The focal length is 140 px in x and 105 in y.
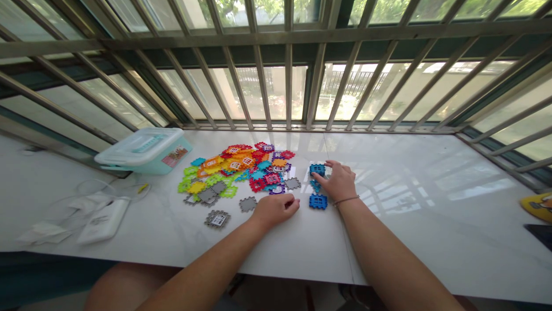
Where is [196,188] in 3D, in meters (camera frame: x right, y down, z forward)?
(-0.266, 0.150, 0.473)

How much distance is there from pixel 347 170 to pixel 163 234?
0.578 meters

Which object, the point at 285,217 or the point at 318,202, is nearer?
the point at 285,217

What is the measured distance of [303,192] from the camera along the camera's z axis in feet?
1.439

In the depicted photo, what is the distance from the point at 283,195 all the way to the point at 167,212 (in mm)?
370

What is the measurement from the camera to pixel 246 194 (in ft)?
1.473

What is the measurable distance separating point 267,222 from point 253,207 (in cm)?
10.3

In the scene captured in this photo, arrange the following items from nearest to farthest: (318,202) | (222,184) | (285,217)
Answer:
1. (285,217)
2. (318,202)
3. (222,184)

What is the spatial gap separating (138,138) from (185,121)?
27.9 cm

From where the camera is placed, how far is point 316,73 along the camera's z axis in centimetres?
47.0

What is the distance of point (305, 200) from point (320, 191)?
0.061 meters

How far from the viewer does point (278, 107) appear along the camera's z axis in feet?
13.587

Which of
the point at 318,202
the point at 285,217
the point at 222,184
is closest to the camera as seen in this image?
the point at 285,217

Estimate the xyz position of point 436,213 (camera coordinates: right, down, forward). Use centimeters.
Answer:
(94.7, 45.1, 73.6)

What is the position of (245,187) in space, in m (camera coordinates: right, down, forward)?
(-0.103, 0.146, 0.471)

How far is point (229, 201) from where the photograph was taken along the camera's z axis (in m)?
0.436

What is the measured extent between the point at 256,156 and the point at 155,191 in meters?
0.386

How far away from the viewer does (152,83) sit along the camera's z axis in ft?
2.100

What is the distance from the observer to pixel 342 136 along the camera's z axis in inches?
28.36

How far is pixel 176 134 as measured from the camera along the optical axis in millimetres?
553

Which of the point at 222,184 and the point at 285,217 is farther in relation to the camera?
the point at 222,184

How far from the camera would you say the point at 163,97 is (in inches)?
26.97
